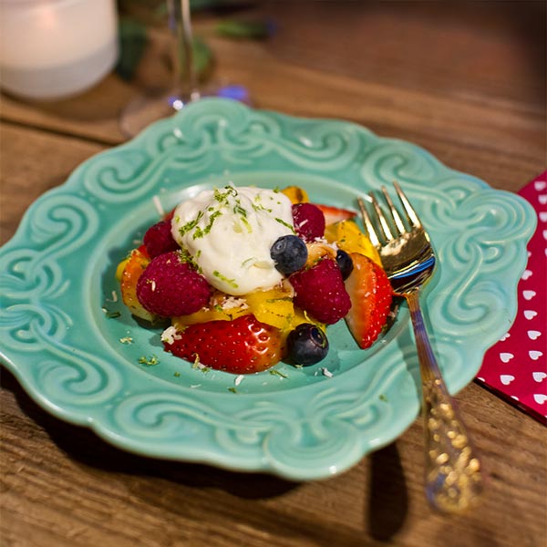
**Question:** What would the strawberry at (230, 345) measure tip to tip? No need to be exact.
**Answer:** 0.04 m

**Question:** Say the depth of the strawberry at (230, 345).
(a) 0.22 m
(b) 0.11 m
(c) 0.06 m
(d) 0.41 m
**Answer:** d

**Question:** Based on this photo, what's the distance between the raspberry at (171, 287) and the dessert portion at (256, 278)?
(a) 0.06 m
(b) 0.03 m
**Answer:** b

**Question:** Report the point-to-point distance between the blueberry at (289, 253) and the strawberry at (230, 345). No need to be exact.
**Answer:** 0.04 m

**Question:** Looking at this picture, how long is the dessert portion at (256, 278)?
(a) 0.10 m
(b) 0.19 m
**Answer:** a

